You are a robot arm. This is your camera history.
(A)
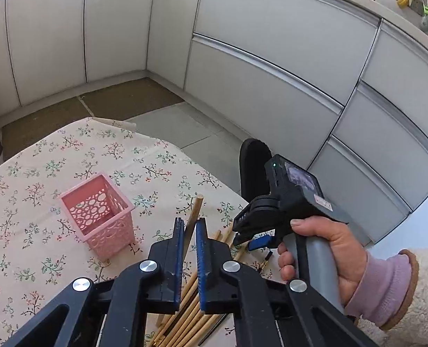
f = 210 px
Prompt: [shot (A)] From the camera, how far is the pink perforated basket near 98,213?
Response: 0.286 m

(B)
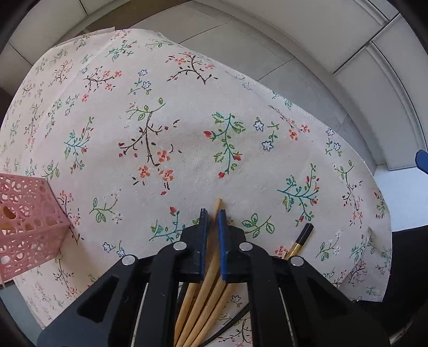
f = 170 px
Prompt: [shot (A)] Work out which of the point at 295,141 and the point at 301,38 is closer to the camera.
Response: the point at 301,38

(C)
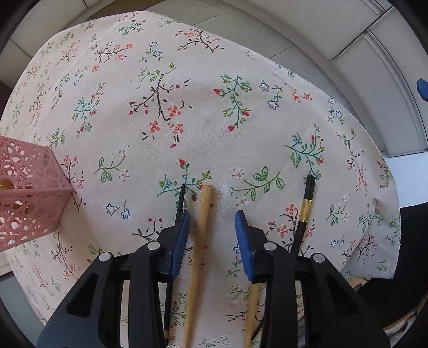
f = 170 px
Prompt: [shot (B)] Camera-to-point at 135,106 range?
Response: 0.129 m

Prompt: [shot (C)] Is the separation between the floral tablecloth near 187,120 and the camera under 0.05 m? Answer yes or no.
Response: no

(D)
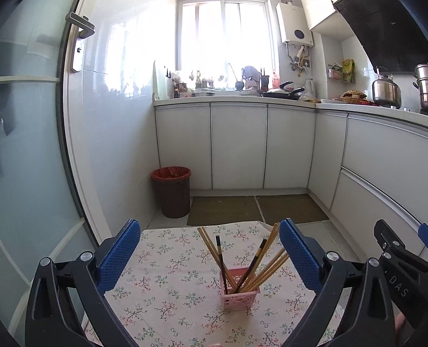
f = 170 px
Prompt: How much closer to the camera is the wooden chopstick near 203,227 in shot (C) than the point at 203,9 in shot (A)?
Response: 0.623 m

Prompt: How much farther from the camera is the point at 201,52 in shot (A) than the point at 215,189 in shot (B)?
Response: 0.752 m

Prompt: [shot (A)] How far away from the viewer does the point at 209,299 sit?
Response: 0.063 m

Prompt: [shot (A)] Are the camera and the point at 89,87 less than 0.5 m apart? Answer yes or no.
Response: no

